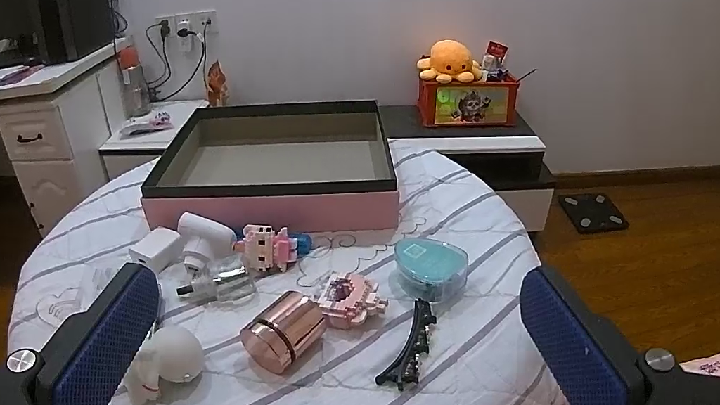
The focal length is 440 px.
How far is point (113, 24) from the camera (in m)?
1.456
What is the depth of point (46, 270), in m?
0.391
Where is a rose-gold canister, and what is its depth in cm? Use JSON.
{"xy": [292, 323], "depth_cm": 30.7}
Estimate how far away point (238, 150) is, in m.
0.634
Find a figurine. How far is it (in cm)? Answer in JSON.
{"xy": [448, 62], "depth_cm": 135.8}
